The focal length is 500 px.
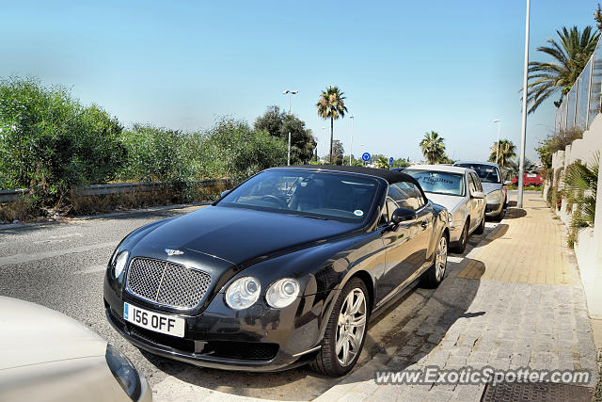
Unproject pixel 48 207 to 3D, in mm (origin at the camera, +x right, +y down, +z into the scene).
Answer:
(-5635, 147, 11234)

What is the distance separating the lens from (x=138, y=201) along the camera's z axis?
13766mm

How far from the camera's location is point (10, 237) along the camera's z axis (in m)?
8.51

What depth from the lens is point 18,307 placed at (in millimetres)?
2338

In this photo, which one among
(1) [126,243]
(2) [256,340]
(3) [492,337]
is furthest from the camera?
(3) [492,337]

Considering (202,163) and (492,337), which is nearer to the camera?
(492,337)

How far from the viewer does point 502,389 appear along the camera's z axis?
3615mm

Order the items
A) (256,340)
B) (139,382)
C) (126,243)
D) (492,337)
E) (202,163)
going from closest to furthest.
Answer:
(139,382) → (256,340) → (126,243) → (492,337) → (202,163)

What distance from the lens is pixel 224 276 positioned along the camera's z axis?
3229 mm

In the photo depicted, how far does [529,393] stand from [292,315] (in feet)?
6.01

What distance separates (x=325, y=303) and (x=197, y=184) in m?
13.1

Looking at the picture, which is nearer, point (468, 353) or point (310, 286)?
point (310, 286)

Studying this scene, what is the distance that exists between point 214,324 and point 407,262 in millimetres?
2499

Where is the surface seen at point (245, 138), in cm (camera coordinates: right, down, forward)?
(-238, -264, 2139)

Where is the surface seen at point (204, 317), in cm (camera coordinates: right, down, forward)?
(-61, 73, 316)

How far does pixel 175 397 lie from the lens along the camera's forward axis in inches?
130

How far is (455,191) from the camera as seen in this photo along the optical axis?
1005cm

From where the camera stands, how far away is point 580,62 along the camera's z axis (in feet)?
87.5

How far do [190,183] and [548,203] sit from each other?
14085mm

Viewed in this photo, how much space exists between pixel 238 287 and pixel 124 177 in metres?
12.2

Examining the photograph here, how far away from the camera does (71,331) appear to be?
2191mm

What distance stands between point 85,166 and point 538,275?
9.90 m

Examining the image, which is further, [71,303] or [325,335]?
[71,303]
